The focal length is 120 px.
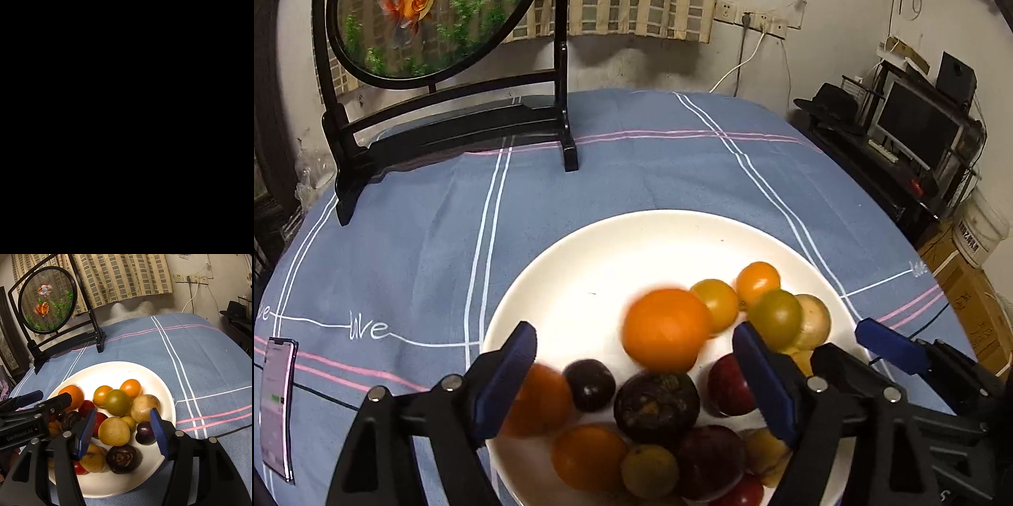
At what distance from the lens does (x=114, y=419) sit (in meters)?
0.134

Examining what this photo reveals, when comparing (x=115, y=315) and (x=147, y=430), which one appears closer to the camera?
(x=147, y=430)

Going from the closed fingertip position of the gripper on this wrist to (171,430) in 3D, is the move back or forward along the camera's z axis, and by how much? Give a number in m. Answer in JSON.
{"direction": "back", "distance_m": 0.048}

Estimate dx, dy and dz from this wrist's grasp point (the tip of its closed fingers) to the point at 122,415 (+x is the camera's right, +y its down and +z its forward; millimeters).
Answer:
(-3, 13, 37)

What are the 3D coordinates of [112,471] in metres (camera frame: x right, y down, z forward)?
(-0.016, 0.112, 0.113)

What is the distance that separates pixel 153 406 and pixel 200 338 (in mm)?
265

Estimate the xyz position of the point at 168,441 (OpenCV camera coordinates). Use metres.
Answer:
(0.029, 0.042, 0.070)

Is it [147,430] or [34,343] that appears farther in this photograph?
[34,343]

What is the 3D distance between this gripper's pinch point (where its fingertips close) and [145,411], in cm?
3.5

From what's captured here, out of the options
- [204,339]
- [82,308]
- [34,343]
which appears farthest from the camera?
[82,308]

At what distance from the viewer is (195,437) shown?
0.129 metres

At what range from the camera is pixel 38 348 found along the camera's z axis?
46.8 centimetres

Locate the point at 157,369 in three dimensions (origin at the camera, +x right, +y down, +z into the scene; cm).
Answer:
(6.6, -2.2, 24.2)

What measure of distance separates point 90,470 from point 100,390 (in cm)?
12.6

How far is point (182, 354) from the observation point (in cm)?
25.2

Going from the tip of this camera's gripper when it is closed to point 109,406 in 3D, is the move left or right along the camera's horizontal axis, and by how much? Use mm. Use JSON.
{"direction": "left", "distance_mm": 22}

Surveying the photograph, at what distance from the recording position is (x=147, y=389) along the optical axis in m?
0.198

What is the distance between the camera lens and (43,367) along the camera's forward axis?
1.472 feet

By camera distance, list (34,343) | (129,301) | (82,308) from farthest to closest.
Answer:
(129,301) > (82,308) > (34,343)

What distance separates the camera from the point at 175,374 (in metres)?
0.218

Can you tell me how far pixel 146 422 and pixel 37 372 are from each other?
0.535 meters

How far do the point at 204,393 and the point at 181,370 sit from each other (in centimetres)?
6.9

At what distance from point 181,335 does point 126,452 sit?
1.091 feet

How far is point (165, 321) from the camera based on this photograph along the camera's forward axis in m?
0.410

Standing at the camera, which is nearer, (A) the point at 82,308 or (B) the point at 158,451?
(B) the point at 158,451

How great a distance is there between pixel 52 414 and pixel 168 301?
1084mm

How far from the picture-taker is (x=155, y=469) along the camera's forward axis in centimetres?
9.6
